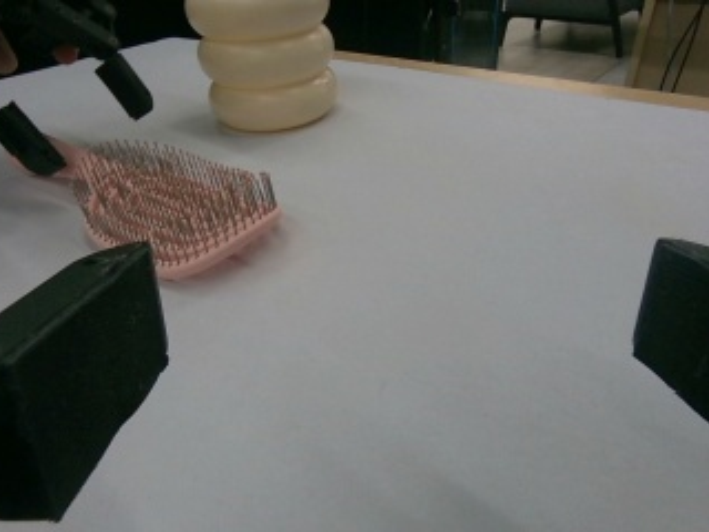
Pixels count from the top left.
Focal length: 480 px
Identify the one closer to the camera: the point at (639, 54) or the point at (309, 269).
The point at (309, 269).
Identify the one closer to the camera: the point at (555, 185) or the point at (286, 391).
The point at (286, 391).
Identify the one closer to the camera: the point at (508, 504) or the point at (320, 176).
The point at (508, 504).
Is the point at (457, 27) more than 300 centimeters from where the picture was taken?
No.
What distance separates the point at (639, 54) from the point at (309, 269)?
Around 150.0 centimeters.
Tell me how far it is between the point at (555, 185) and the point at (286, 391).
Around 19.3 centimeters.
